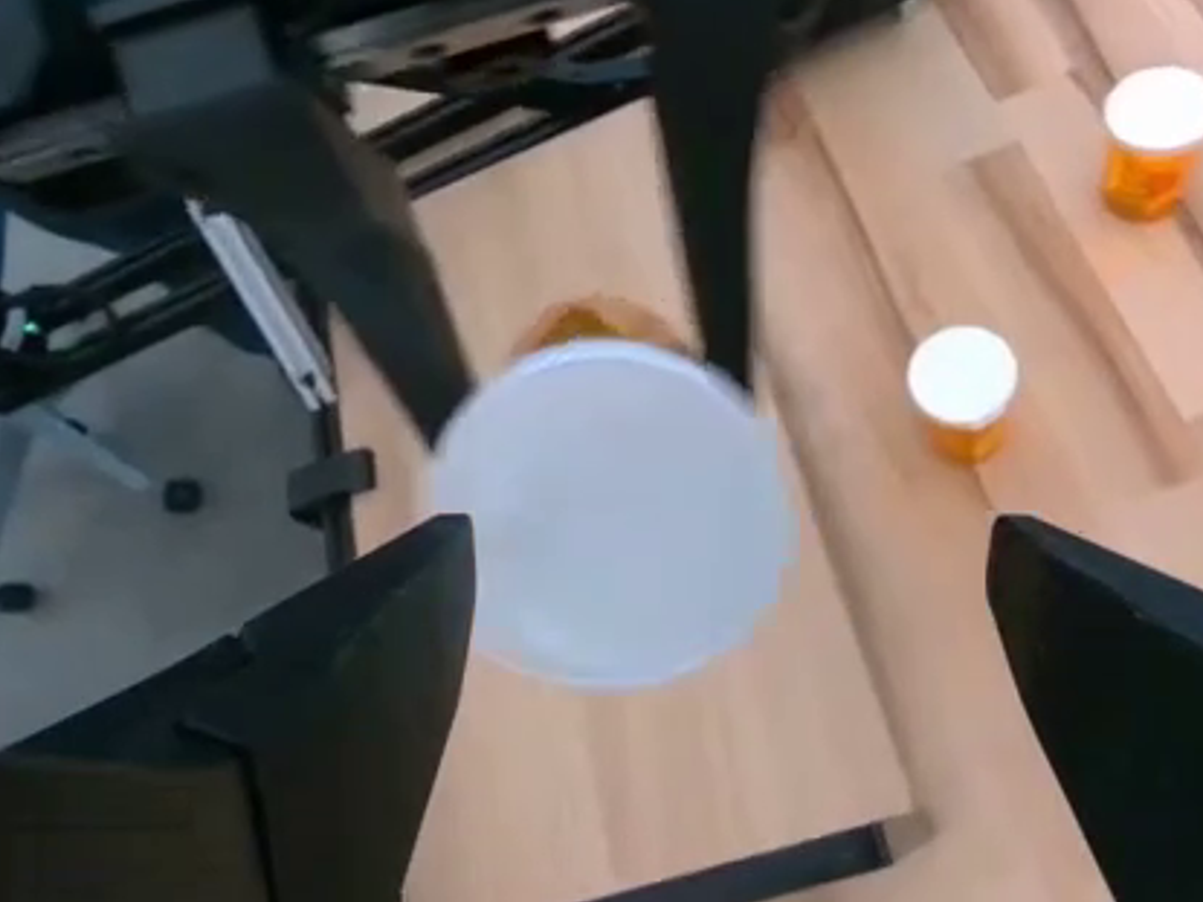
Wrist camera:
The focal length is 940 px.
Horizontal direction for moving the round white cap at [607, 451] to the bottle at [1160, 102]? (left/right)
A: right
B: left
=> A
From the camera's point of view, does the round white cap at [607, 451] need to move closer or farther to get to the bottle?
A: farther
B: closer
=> A
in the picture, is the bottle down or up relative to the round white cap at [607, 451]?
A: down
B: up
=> B
